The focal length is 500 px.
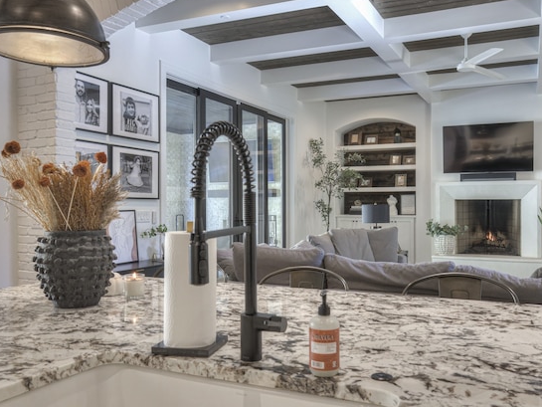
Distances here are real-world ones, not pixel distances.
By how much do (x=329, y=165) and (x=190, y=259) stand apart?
738cm

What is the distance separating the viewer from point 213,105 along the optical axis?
5.92m

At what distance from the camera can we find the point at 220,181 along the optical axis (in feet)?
19.8

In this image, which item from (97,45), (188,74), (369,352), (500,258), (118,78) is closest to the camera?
(369,352)

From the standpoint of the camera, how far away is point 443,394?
2.68 feet

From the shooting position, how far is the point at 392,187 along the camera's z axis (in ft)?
27.1

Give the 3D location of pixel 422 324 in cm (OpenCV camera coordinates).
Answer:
(39, 31, 126)

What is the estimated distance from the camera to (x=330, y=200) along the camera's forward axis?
8469mm

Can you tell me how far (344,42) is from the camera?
5049mm

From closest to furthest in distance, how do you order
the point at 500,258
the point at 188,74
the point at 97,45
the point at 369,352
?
the point at 369,352, the point at 97,45, the point at 188,74, the point at 500,258

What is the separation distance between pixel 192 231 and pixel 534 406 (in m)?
0.65

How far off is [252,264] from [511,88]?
7.41 meters

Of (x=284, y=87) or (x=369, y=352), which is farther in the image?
(x=284, y=87)

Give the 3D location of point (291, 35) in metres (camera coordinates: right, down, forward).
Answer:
(0.23, -1.80, 5.37)

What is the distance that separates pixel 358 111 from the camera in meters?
8.36

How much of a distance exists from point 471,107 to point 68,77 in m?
5.91

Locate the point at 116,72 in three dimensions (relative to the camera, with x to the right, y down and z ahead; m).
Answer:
(-1.33, -1.13, 4.38)

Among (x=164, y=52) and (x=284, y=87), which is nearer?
(x=164, y=52)

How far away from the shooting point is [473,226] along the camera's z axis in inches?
305

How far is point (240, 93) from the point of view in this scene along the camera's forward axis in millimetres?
6286

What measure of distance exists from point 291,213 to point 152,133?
128 inches

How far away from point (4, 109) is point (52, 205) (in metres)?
2.66

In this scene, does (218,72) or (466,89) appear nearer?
(218,72)
